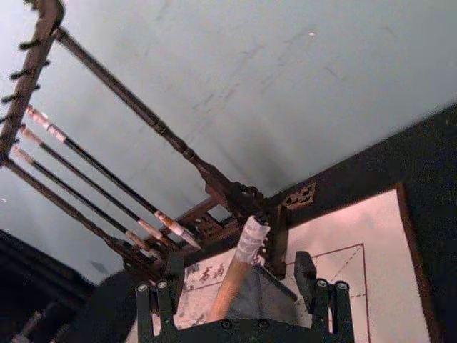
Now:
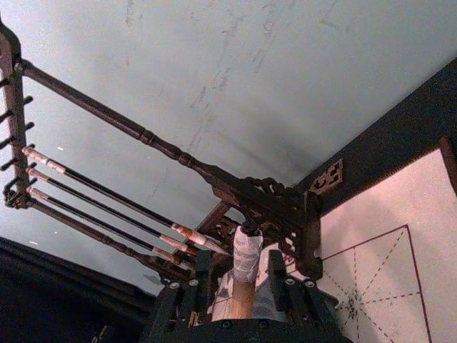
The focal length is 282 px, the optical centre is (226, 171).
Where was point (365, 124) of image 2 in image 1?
[339, 159]
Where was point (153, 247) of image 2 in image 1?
[126, 230]
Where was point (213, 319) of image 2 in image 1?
hidden
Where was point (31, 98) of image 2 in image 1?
[48, 63]
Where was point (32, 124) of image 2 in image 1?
[38, 86]
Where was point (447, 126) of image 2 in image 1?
[403, 174]
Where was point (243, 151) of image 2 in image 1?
[229, 158]
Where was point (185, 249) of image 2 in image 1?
[159, 237]
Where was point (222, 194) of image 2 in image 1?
[213, 192]
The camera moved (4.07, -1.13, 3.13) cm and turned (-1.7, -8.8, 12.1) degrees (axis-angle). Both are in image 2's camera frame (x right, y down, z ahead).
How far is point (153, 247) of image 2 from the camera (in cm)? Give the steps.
Match in image 1: (126, 230)
Lens distortion: small
Corrected for the turn = (126, 230) rotated by (1.7, 8.8, -12.1) degrees = (186, 234)
Shift in x = 186 - 153 = 33 px
Pixels from centre = 186 - 226 = -40 px
Depth = (focal length × move right - pixels from centre × move ahead) / shift = (282 × 4.07 - (-40) × 3.13) / 33 = (1147.74 - (-125.2)) / 33 = 1272.94 / 33 = 38.6 cm
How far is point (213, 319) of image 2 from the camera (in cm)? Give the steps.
Match in image 1: hidden, so can't triangulate
Depth ≈ 43.2 cm
